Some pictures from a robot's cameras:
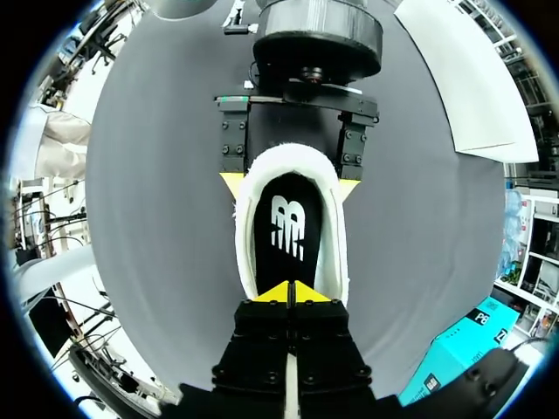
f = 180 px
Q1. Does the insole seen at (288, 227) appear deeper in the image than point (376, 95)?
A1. Nope.

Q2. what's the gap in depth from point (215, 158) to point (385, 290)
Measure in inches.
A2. 1.2

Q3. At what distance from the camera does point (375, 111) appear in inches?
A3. 4.7

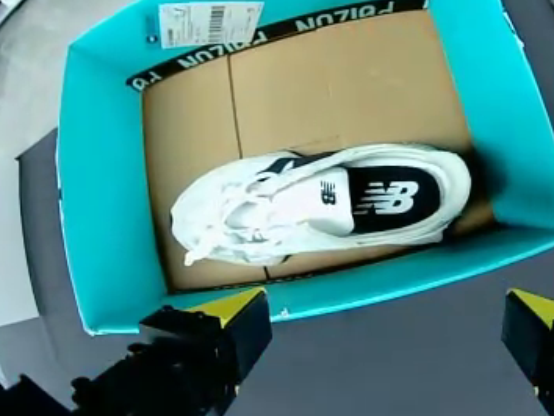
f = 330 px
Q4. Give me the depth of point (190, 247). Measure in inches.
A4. 13.0

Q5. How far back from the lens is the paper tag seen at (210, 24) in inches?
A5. 12.2

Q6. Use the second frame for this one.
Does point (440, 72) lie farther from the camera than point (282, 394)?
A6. Nope.

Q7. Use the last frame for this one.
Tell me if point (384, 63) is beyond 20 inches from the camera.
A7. Nope.

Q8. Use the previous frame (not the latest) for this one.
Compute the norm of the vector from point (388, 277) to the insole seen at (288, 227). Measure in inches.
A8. 6.4

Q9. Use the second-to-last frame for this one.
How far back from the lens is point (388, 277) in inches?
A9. 8.5

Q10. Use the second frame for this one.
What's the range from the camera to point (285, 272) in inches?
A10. 13.8

